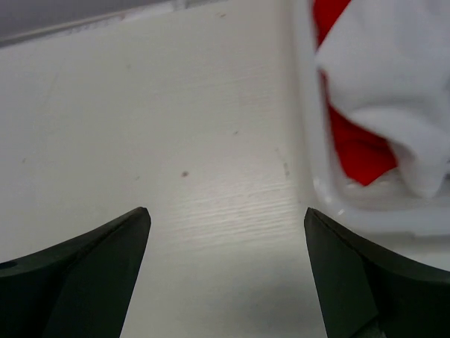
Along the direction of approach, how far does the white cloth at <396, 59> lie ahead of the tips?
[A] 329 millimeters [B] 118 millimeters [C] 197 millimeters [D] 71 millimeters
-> B
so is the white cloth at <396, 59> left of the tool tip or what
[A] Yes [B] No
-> B
